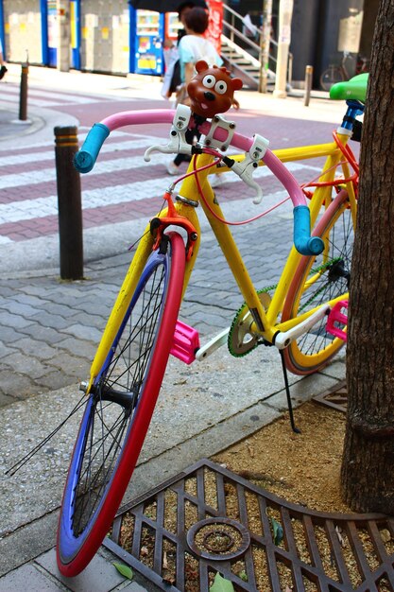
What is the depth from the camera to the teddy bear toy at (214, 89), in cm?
220.3
